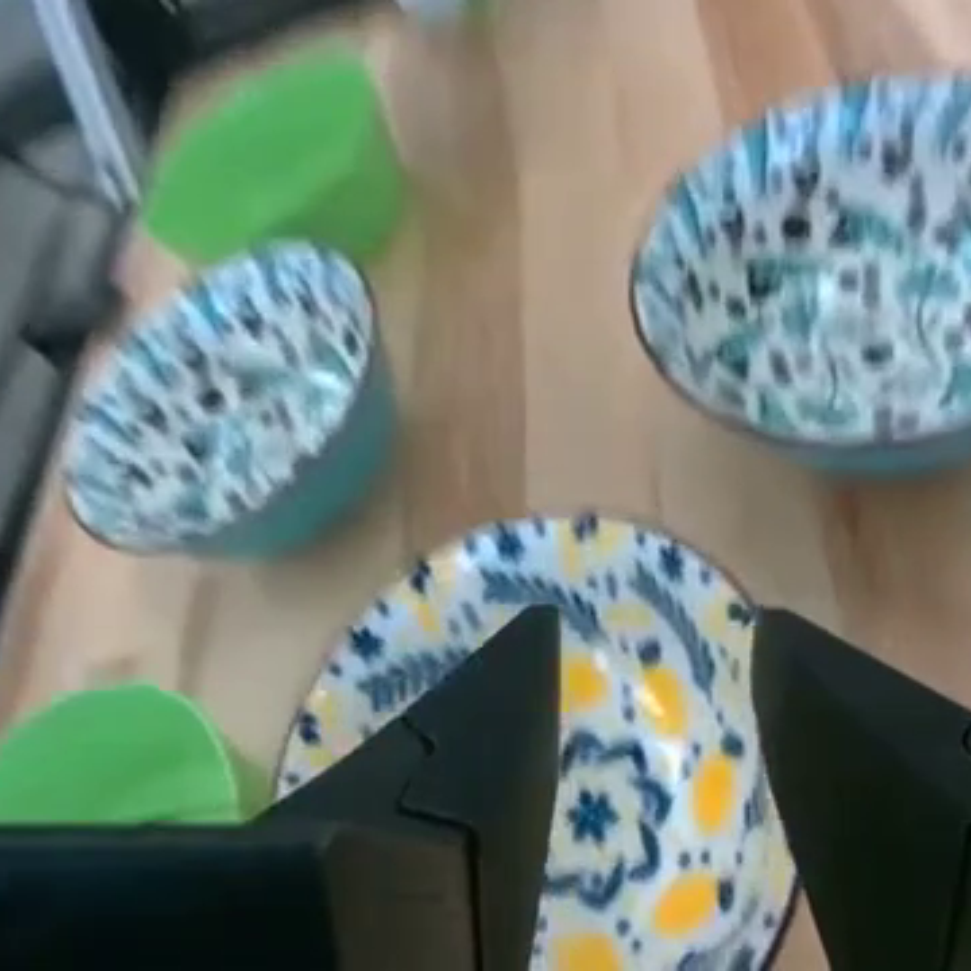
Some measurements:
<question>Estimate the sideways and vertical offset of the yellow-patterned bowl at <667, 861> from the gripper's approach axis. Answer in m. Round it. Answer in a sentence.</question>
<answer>To center the yellow-patterned bowl at <667, 861> on the tool axis, the gripper moves 0.01 meters right and 0.10 meters down.</answer>
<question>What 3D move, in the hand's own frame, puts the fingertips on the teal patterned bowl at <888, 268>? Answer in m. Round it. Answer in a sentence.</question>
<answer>In the end effector's own frame, reaching the teal patterned bowl at <888, 268> takes a move of 0.08 meters right, 0.03 meters up and 0.17 meters forward.</answer>
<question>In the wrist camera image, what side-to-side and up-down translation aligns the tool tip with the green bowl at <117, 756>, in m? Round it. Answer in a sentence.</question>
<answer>Shift 0.15 meters left and 0.11 meters down.</answer>
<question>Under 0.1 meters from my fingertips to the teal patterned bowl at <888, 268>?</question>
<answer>No.</answer>
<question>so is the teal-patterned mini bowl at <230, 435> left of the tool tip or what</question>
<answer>Yes.</answer>
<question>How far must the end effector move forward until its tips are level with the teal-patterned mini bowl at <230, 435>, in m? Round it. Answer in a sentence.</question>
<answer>It's 0.22 meters.</answer>
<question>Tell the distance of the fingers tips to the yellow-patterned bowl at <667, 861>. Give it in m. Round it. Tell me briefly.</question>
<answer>approx 0.12 meters</answer>
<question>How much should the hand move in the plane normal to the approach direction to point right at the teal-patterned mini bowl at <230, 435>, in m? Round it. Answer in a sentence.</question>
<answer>Move the gripper 0.14 meters left and 0.04 meters down.</answer>
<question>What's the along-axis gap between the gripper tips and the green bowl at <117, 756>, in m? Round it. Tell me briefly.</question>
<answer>Roughly 0.13 meters.</answer>
